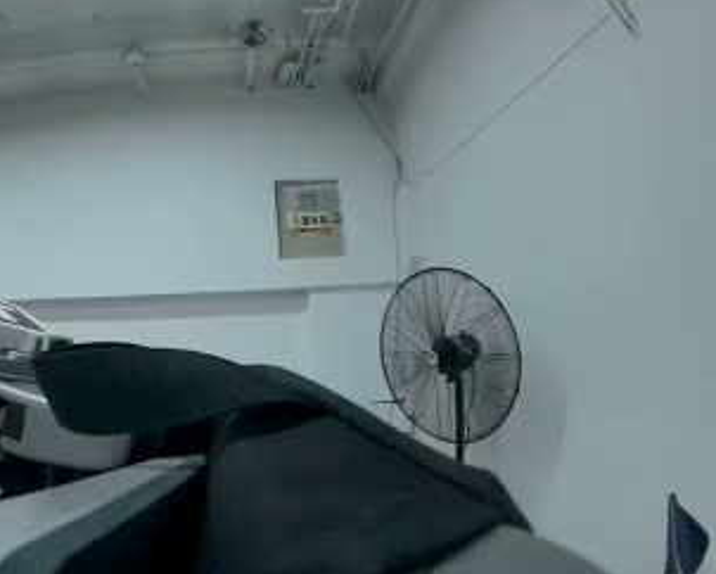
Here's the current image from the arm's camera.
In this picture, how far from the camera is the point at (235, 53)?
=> 2.16 m
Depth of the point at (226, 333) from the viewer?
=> 2.22 m
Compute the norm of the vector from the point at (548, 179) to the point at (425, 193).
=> 0.97 m
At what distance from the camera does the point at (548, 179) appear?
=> 1.53 m
